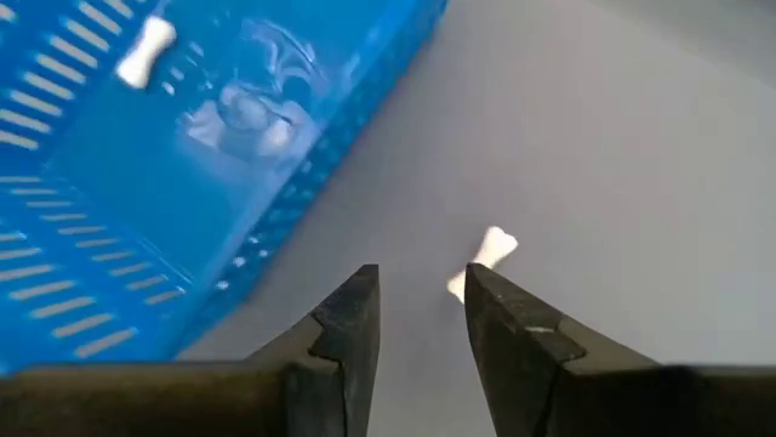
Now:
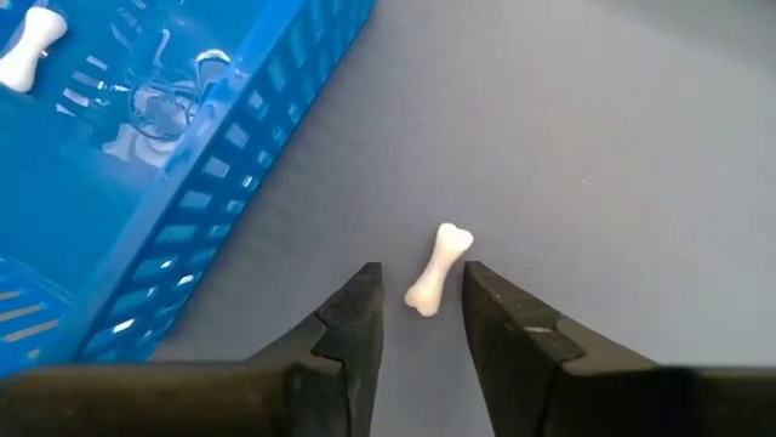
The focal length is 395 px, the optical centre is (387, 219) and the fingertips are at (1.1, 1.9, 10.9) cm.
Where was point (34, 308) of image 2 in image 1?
[159, 279]
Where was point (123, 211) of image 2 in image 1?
[220, 198]
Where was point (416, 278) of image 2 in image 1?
[458, 271]
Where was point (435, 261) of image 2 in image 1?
[481, 258]
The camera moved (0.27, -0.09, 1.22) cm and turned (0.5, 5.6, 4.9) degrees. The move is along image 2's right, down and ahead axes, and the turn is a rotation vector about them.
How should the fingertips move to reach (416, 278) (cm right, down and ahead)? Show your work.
In image 1: (458, 271)
Lens distortion: small
Corrected for the turn = (458, 271) rotated by (-0.5, -5.6, -4.9) degrees = (423, 269)
Shift in y = 269 - 278 = -9 px, too small to triangulate
Depth by eye ≈ 10.0 cm
Right of the camera = (x - centre x) * depth / focal length = (416 - 387) * 10.0 / 395 = 0.7 cm
Down from the camera = (y - centre y) * depth / focal length = (278 - 219) * 10.0 / 395 = 1.5 cm
From the fingertips = (right, down, depth) - fingertips = (0.7, 1.5, 10.0) - (1.1, 1.9, 10.9) = (-0.4, -0.4, -0.9) cm
If I closed now, would that point be between the fingertips? yes
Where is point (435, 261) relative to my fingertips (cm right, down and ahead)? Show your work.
In image 1: (481, 258)
Lens distortion: small
Corrected for the turn = (481, 258) rotated by (-0.5, -5.6, -4.9) degrees = (444, 254)
Shift in x = 444 - 435 = 9 px, too small to triangulate
Depth by eye ≈ 9.9 cm
Right of the camera = (x - centre x) * depth / focal length = (435 - 387) * 9.9 / 395 = 1.2 cm
Down from the camera = (y - centre y) * depth / focal length = (261 - 219) * 9.9 / 395 = 1.1 cm
From the fingertips = (right, down, depth) - fingertips = (1.2, 1.1, 9.9) - (1.1, 1.9, 10.9) = (0.1, -0.8, -1.0) cm
If I closed now, would that point be between the fingertips? maybe
